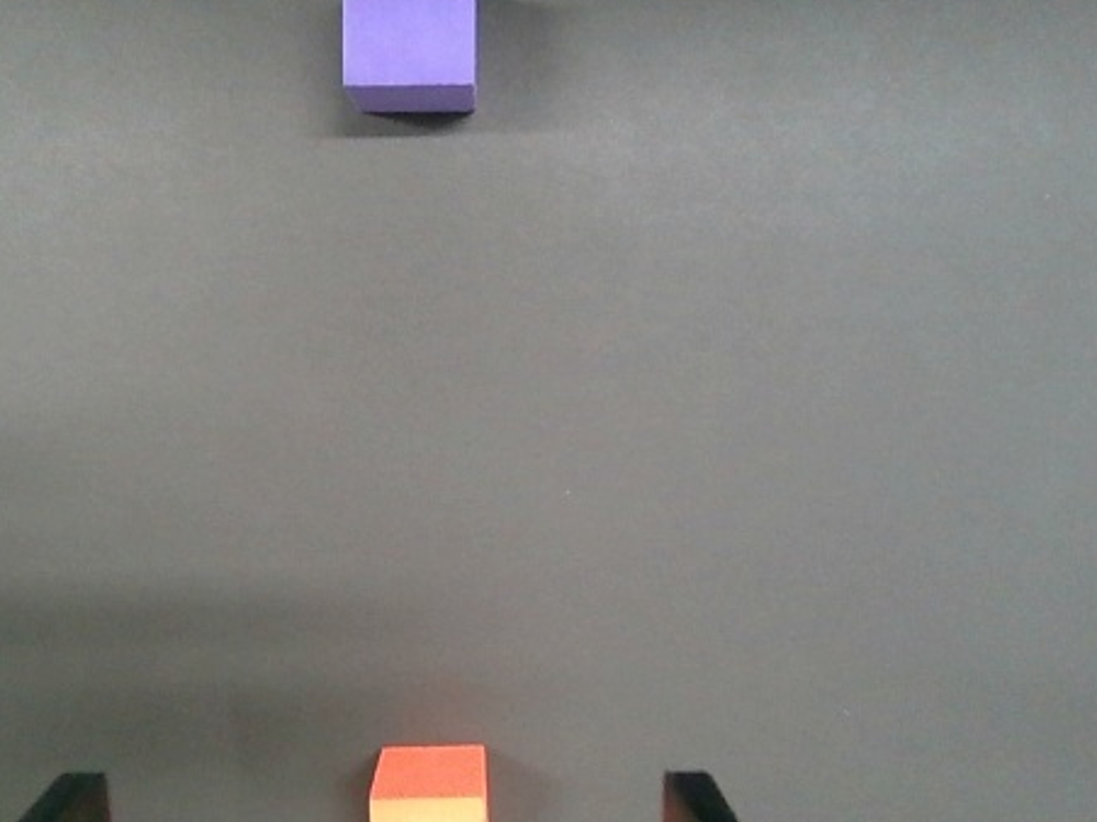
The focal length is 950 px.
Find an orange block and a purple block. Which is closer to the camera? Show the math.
Orange block: pixel (431, 786), depth ≈ 51.2 cm
Purple block: pixel (409, 1), depth ≈ 43.6 cm
Compare the depths: 43.6 < 51.2
Closer to the camera: purple block
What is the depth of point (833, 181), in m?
0.488
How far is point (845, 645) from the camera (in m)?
0.527
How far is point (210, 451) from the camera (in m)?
0.532
